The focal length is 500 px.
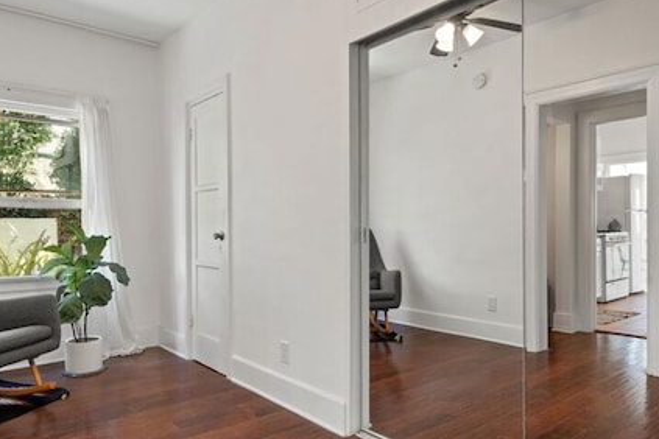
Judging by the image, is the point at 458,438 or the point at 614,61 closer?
the point at 614,61

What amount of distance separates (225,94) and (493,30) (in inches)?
76.8

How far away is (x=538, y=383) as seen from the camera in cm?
199

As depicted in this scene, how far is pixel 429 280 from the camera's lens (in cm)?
272

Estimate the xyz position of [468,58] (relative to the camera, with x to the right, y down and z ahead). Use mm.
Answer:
(648, -748, 2383)

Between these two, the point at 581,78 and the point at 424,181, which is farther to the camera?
the point at 424,181

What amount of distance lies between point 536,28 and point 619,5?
0.90 feet

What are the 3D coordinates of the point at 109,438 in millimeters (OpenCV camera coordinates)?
(-1101, 1100, 2463)

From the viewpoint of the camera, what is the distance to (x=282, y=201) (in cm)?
297

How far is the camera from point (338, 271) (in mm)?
2545

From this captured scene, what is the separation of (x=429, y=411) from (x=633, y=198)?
4.66 ft

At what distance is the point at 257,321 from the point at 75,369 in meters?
1.50

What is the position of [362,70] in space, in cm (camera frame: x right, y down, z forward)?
(17, -75, 260)

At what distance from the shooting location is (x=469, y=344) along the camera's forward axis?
2.53m

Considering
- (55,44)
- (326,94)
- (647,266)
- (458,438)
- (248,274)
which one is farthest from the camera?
(55,44)

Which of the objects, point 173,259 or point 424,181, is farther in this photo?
point 173,259

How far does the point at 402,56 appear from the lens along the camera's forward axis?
8.41 ft

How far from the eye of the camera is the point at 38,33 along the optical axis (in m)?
3.97

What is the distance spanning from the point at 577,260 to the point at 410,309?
1.01 m

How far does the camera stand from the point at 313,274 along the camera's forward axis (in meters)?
2.71

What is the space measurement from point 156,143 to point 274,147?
6.33 feet

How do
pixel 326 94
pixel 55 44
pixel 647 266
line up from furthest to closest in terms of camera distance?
pixel 55 44, pixel 326 94, pixel 647 266

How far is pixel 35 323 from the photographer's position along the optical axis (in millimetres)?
3161
